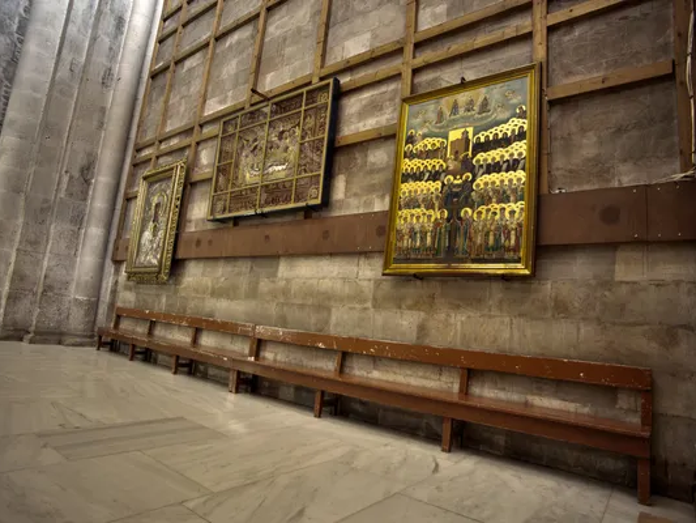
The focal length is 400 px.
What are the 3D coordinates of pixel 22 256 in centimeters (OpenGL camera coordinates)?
(-654, 9, -798)

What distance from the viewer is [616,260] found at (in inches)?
120

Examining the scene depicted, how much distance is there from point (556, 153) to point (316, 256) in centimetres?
271

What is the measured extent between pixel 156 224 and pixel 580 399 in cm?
693

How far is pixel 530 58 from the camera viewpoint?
3.81m

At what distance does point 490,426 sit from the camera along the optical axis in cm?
330

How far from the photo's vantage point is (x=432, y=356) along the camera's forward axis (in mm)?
3546

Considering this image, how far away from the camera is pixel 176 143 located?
763 centimetres

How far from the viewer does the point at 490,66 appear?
13.2ft

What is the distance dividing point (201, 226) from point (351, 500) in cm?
552

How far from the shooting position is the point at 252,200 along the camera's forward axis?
18.6 feet

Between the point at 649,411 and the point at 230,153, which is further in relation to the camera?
the point at 230,153

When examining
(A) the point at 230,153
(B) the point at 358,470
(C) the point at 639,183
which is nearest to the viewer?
(B) the point at 358,470

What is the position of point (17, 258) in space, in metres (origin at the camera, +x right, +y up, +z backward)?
(-6.60, 0.06, -7.92)

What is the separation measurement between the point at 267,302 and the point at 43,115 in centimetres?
724

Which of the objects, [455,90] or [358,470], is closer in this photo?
[358,470]

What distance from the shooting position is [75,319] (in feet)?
26.7

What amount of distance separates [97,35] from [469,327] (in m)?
10.3

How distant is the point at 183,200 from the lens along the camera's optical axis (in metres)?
6.94

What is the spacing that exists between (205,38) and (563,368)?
8.24 m

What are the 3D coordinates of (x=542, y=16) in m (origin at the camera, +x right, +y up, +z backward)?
(1.80, 2.27, -3.74)

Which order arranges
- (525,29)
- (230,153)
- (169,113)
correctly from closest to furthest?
(525,29), (230,153), (169,113)

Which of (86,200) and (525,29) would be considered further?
(86,200)
